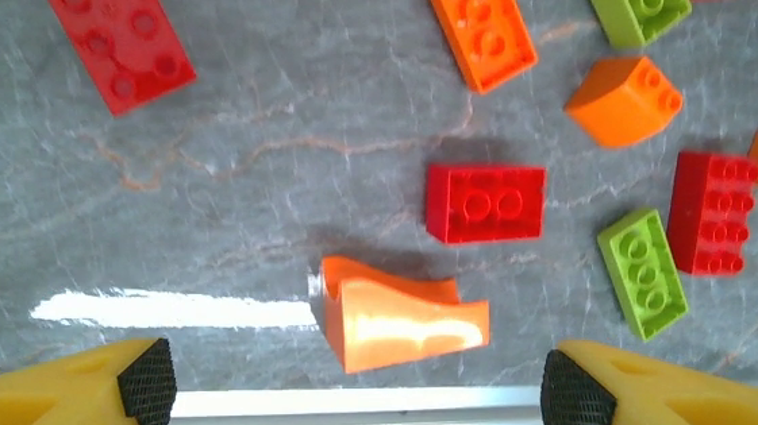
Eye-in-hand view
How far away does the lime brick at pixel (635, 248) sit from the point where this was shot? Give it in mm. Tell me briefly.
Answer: I'd estimate 274 millimetres.
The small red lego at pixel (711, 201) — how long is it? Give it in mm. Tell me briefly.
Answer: Roughly 61 millimetres at its longest.
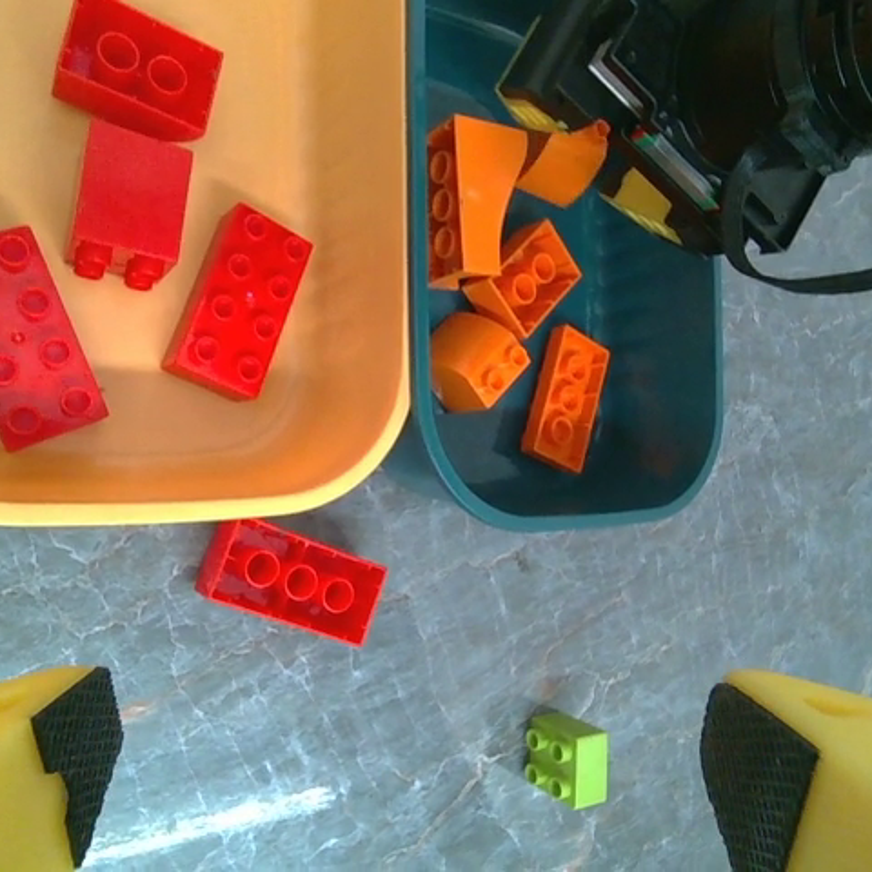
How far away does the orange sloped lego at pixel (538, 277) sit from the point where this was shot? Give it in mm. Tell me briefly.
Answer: I'd estimate 321 millimetres.
